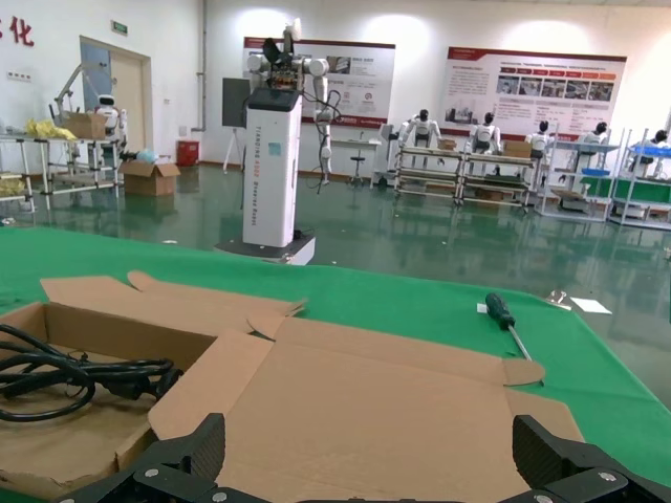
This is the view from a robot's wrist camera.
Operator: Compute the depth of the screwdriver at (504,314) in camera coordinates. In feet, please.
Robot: That's 2.1ft.
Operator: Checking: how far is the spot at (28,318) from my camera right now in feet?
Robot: Looks like 1.5ft.
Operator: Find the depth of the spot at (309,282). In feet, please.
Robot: Maybe 2.5ft.
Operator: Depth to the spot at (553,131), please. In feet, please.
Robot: 19.9ft.
